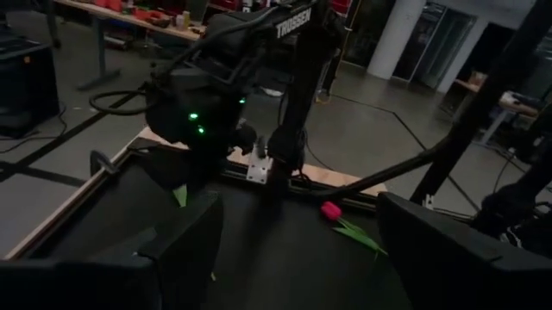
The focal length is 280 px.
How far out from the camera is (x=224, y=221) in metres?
0.582

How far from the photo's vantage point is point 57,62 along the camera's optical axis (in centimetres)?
305.9

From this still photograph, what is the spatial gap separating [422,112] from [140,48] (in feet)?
16.421

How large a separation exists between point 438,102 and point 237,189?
629.6 cm

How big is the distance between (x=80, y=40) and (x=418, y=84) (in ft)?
20.764

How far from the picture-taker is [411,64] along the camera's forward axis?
6022 millimetres

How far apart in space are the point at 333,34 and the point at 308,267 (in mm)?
436

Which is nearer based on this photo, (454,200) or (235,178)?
(235,178)

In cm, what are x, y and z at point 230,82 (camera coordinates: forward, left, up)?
(31.4, 5.3, 8.5)

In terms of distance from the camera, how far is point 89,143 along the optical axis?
206.9 cm

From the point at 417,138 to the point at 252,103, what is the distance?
7.991 ft

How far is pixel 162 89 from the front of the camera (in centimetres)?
29.3

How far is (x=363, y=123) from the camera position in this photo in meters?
3.942

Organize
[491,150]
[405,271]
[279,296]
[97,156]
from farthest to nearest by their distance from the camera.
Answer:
[491,150]
[97,156]
[279,296]
[405,271]

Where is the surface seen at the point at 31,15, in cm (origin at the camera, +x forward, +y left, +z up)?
(366.2, 325.8, 187.6)

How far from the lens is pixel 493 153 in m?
4.361

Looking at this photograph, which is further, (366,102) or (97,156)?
(366,102)

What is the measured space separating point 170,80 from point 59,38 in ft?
15.030

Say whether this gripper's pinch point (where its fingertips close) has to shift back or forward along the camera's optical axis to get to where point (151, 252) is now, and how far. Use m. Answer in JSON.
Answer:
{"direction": "back", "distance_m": 0.048}

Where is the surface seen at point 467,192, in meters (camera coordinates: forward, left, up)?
(2.977, -2.038, -0.377)

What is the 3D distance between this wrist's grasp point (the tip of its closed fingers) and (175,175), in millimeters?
277

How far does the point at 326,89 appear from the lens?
462.6 cm

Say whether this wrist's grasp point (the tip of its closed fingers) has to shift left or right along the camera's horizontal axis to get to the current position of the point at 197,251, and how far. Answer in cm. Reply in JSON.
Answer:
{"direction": "left", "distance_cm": 3.3}

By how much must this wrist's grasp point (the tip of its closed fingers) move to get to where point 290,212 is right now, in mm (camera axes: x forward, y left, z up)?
(552, -19, -111)

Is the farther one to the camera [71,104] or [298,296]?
[71,104]

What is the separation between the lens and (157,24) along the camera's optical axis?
2.442 meters

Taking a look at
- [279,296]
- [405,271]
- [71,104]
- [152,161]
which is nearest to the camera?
[405,271]
